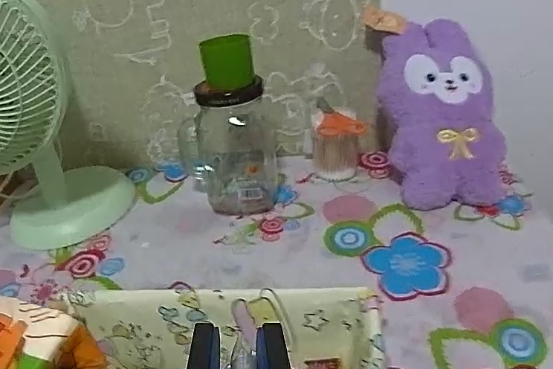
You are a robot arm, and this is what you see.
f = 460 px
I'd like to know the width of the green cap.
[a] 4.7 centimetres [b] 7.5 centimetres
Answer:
a
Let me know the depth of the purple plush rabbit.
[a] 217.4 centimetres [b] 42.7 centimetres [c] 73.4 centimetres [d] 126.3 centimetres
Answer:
b
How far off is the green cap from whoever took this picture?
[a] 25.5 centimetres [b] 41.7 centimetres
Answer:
b
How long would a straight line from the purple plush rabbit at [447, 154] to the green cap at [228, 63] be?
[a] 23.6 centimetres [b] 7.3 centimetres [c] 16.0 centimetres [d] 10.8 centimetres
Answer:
a
